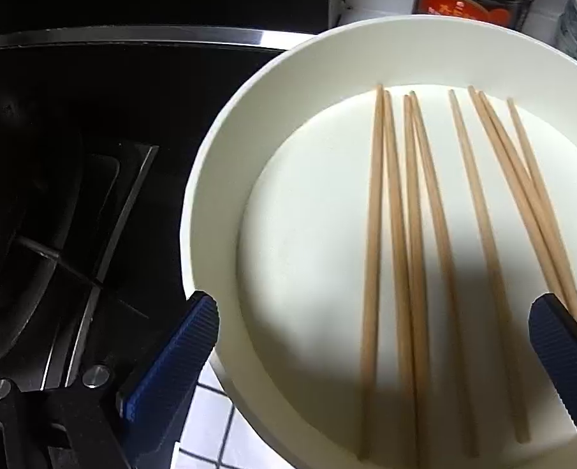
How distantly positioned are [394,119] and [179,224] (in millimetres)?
163

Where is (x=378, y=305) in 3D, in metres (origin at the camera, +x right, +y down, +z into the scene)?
(0.046, 0.038, 0.199)

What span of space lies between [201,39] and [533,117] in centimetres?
30.9

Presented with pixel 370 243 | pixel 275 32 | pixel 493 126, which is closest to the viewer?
pixel 370 243

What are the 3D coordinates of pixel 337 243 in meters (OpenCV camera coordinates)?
(0.027, 0.005, 0.217)

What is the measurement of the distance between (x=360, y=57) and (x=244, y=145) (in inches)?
3.89

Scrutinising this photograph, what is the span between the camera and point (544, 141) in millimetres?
232

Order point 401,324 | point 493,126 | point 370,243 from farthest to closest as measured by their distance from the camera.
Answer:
point 493,126, point 370,243, point 401,324

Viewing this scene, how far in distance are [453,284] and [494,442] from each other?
9.1cm

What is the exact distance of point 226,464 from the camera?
0.591 ft

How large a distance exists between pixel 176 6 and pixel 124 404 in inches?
14.36

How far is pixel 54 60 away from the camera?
373 millimetres

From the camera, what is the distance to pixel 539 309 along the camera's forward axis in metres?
0.094

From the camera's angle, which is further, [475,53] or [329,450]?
[475,53]

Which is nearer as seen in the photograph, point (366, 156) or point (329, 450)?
point (329, 450)

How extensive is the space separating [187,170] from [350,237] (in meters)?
0.135

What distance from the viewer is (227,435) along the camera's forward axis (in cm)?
18.7

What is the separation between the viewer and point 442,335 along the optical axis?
18.9 cm

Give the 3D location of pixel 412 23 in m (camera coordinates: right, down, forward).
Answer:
(0.076, -0.138, 0.219)

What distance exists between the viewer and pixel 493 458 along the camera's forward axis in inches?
6.16

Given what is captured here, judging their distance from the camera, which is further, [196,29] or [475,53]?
[196,29]

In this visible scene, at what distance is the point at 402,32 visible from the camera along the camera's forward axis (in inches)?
8.83

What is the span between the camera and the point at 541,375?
0.561 ft
